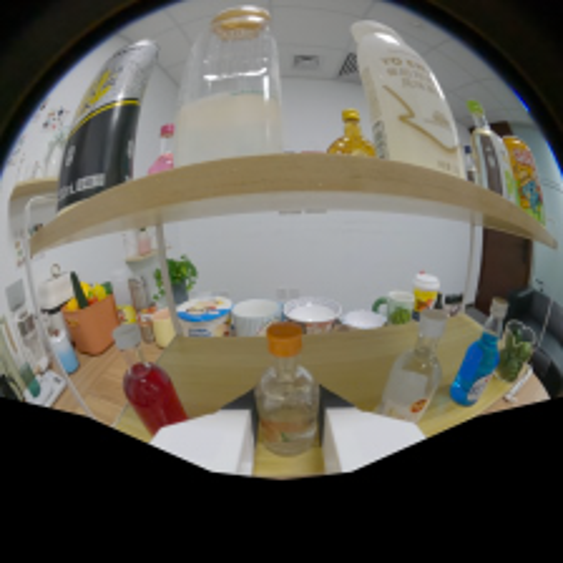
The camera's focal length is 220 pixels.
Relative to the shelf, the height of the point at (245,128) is 19.0 cm.
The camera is 15.0 cm above the shelf.
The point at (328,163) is 16.6 cm above the shelf.
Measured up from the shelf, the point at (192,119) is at 19.8 cm.
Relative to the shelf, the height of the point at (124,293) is 0.0 cm.
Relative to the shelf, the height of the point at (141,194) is 16.4 cm.
